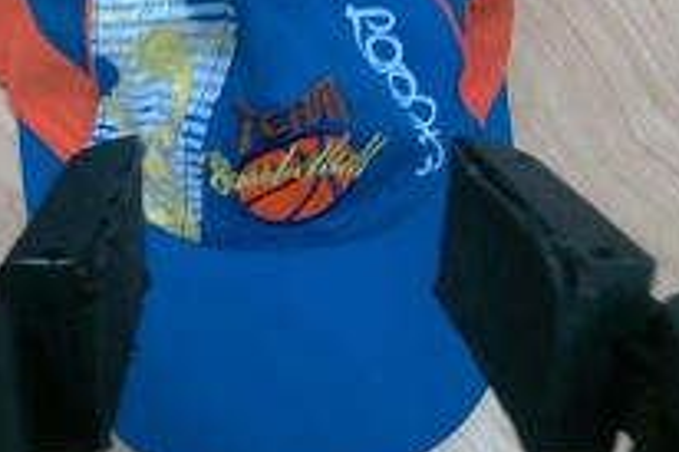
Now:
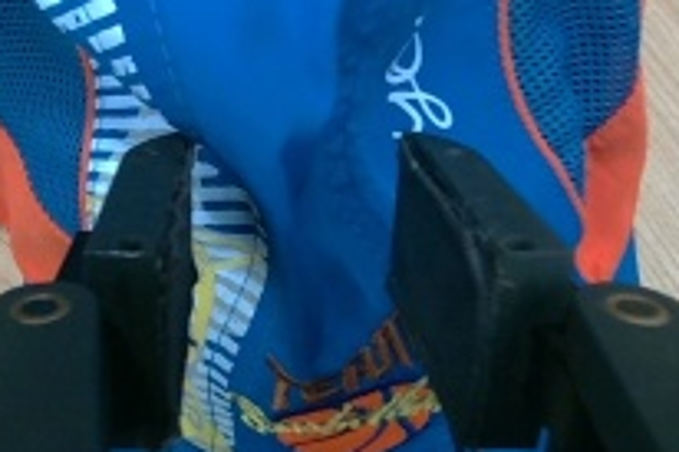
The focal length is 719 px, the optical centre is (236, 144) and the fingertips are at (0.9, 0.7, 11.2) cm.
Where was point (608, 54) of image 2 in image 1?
out of view
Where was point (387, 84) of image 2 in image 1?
out of view
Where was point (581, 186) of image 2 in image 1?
[464, 32]
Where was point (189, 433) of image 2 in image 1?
[162, 223]
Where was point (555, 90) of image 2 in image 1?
out of view
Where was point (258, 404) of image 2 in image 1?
[226, 154]
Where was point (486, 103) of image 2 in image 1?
out of view
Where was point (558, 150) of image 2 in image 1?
out of view
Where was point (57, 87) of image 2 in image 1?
out of view
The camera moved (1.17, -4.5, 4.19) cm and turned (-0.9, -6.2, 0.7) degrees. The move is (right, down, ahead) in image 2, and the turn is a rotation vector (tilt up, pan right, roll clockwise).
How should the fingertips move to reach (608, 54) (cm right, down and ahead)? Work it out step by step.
In image 1: out of view, so can't triangulate
Depth by eye ≈ 14.9 cm
Right of the camera = (x − centre x) × depth / focal length = (608 − 236) × 14.9 / 719 = 7.7 cm
Down from the camera = (y − centre y) × depth / focal length = (54 − 144) × 14.9 / 719 = -1.9 cm
Offset = (right, down, depth) − fingertips = (7.7, -1.9, 14.9) − (0.9, 0.7, 11.2) = (6.8, -2.6, 3.7) cm
Between the fingers? no
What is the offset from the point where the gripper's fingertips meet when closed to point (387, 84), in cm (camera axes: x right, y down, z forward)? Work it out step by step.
In image 1: out of view, so can't triangulate
Depth by eye ≈ 12.9 cm
Right of the camera = (x − centre x) × depth / focal length = (387 − 236) × 12.9 / 719 = 2.7 cm
Down from the camera = (y − centre y) × depth / focal length = (84 − 144) × 12.9 / 719 = -1.1 cm
Offset = (right, down, depth) − fingertips = (2.7, -1.1, 12.9) − (0.9, 0.7, 11.2) = (1.8, -1.8, 1.7) cm
Between the fingers? no
